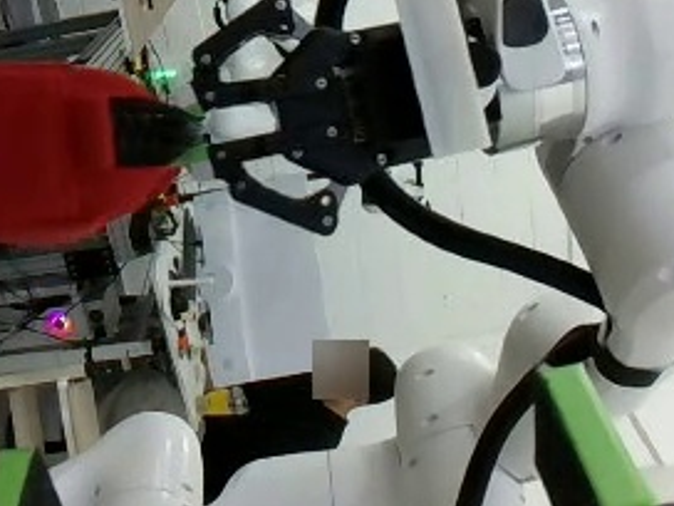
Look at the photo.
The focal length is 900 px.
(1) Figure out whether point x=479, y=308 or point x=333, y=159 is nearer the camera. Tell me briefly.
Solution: Point x=333, y=159, I think.
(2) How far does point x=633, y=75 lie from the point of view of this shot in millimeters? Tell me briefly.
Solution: Around 449 mm.
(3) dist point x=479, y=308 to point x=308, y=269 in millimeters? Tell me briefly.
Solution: About 2099 mm, straight-line.
